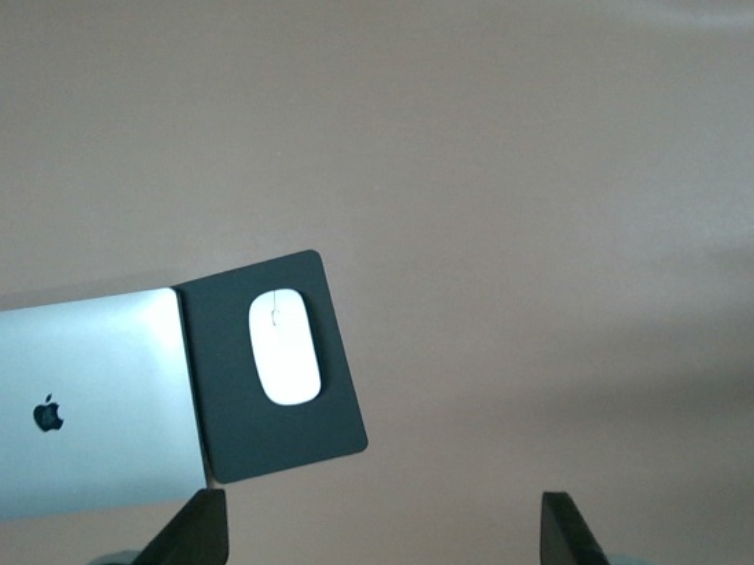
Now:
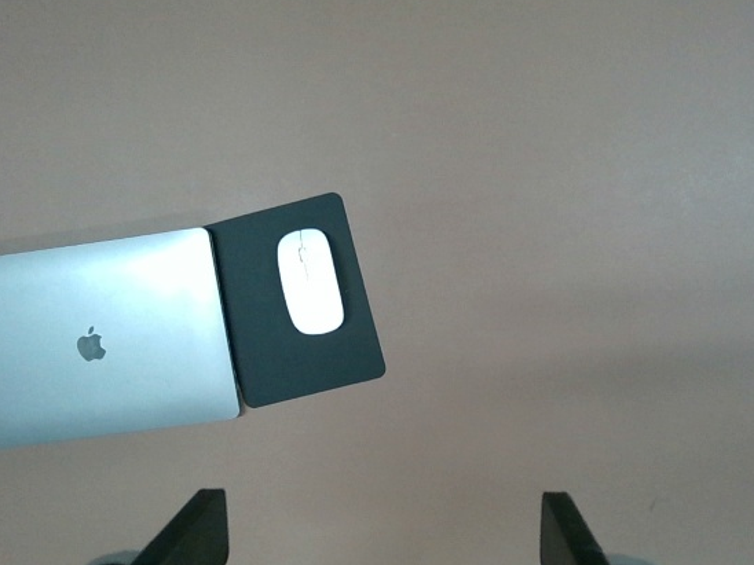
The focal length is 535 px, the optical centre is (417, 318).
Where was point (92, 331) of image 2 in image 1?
[50, 400]
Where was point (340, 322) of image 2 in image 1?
[317, 391]
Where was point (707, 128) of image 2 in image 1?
[722, 177]
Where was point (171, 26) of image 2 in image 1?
[142, 77]
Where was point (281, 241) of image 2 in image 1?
[253, 302]
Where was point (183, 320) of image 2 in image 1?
[147, 388]
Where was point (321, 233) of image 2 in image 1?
[297, 293]
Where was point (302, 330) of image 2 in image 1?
[275, 400]
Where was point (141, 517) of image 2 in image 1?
out of view
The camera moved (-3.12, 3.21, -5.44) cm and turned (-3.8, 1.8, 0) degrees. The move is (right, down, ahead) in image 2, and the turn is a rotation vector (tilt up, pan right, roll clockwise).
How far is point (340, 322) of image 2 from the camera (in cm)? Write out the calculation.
Match in image 1: (317, 391)
Lens distortion: small
Corrected for the turn = (317, 391) rotated by (3.8, -1.8, 0) degrees = (300, 355)
Shift in x = 300 − 340 = -40 px
Pixels from centre = 300 − 417 = -117 px
Depth = (focal length × move right − pixels from centre × move ahead) ÷ shift = (535 × (-3.12) − (-117) × (-5.44)) ÷ (-40) = (-1669.2 − 636.48) ÷ (-40) = -2305.68 ÷ (-40) = 57.6 cm
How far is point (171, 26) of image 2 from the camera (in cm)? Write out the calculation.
Match in image 1: (142, 77)
Lens distortion: small
Corrected for the turn = (142, 77) rotated by (3.8, -1.8, 0) degrees = (111, 28)
Shift in x = 111 − 171 = -60 px
Pixels from centre = 111 − 417 = -306 px
Depth = (focal length × move right − pixels from centre × move ahead) ÷ shift = (535 × (-3.12) − (-306) × (-5.44)) ÷ (-60) = (-1669.2 − 1664.64) ÷ (-60) = -3333.84 ÷ (-60) = 55.6 cm
